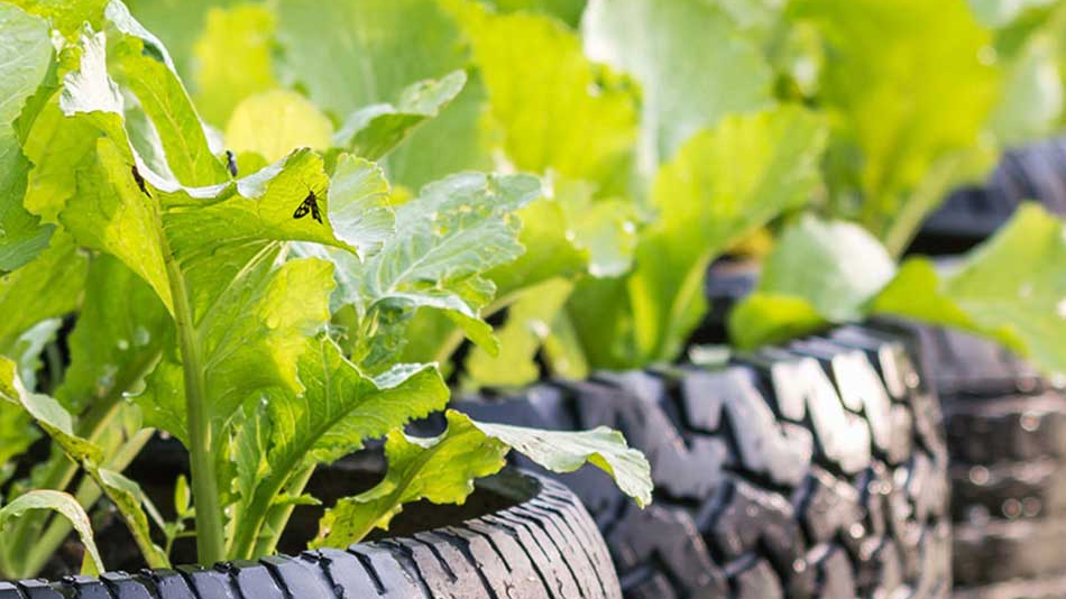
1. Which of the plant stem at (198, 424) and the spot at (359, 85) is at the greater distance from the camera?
Farther: the spot at (359, 85)
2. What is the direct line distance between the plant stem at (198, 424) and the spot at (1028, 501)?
Best guess: 2.7ft.
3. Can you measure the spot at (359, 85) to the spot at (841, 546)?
They're about 1.1ft apart.
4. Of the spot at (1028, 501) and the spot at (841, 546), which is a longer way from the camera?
The spot at (1028, 501) is the more distant one.
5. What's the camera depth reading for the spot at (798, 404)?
About 5.4ft.
